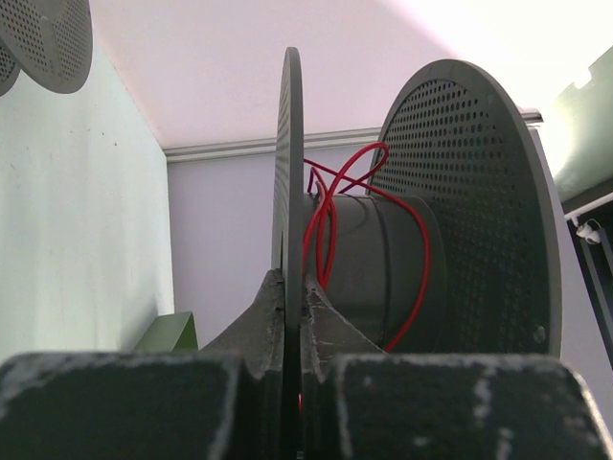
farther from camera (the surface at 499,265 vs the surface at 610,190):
The surface at 610,190.
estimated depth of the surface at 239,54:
26.8 inches.
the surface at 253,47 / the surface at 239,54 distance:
1.0 inches.
